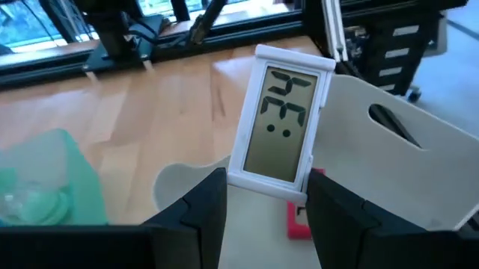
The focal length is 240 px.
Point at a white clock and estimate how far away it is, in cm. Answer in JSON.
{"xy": [290, 79], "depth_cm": 10.3}
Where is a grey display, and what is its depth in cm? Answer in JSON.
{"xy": [273, 153], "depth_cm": 10.1}
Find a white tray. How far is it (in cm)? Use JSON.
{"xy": [420, 181], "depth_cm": 20.6}
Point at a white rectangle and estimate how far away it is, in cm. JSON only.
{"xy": [386, 72], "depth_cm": 50.8}
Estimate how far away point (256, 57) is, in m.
0.105
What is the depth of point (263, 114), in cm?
10.4
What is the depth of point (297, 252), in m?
0.198
